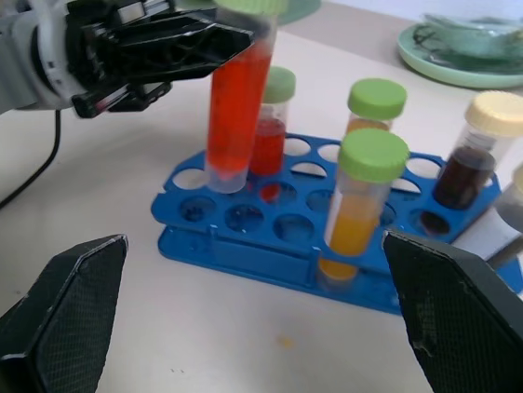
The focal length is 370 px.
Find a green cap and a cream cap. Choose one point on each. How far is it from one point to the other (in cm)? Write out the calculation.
Green cap: at (372, 154), depth ≈ 18.7 cm
Cream cap: at (495, 112), depth ≈ 20.7 cm
Difference in the image plane ≈ 8.4 cm
Depth difference = 20.7 − 18.7 = 2.0 cm
Straight-line distance = √(difference in the image plane² + depth difference²) = √(8.4² + 2.0²) = 8.6 cm
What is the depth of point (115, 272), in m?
0.090
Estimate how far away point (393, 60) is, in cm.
52.1
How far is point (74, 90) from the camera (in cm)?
21.7
